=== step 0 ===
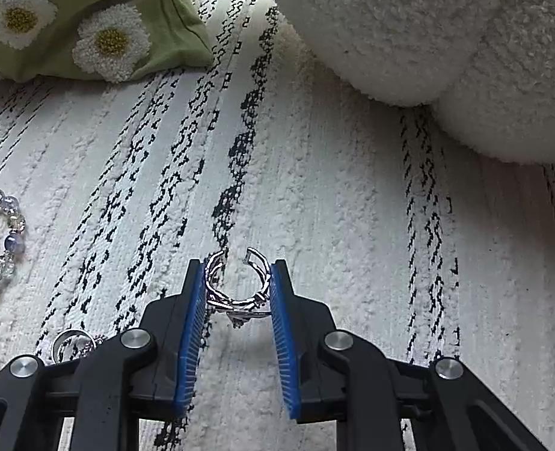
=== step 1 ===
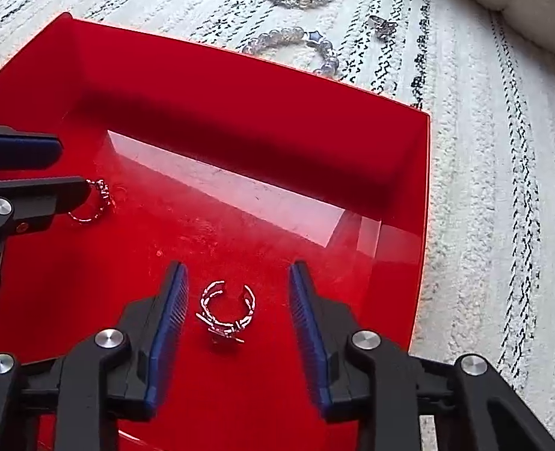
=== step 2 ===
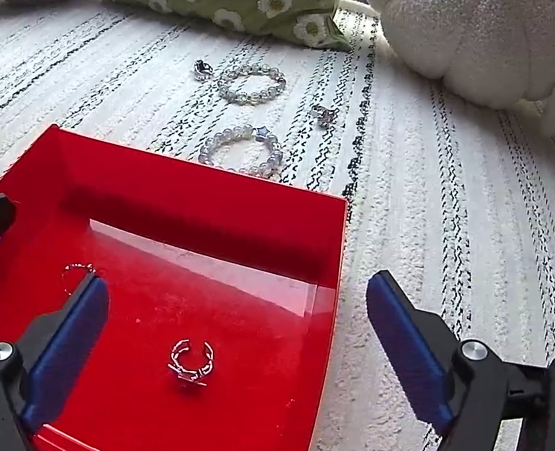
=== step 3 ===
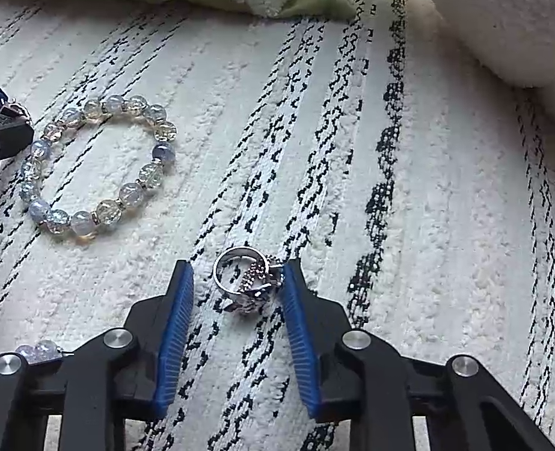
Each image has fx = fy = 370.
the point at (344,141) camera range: 0.165 m
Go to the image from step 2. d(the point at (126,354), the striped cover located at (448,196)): 0.289 m
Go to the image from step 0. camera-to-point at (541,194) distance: 0.186 m
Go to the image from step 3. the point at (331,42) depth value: 0.196 m
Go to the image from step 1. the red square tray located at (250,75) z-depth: 0.168 m
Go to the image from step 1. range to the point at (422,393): 0.072 m
